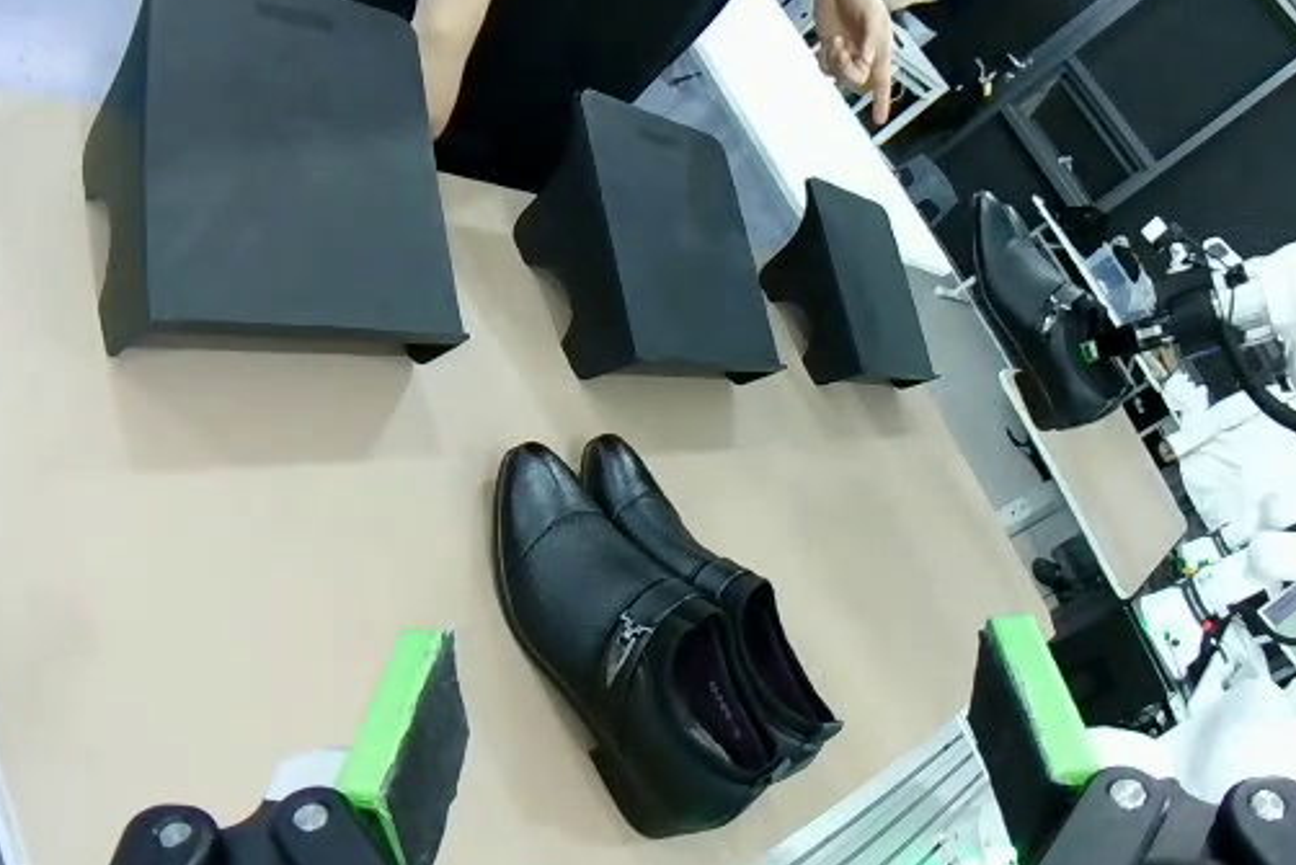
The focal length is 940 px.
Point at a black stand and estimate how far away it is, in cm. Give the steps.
Location: (837, 269)
Opposite edges: (807, 196), (865, 380)
Size in pixels = √((865 − 807)² + (380 − 196)²) = 193 px
Real size ≈ 22.6 cm
Distance from the camera = focal length × real size / size in pixels = 940 × 22.6 / 193 = 110.1 cm
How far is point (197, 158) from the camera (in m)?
0.449
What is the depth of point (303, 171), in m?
0.507
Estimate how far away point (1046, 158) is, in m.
4.725
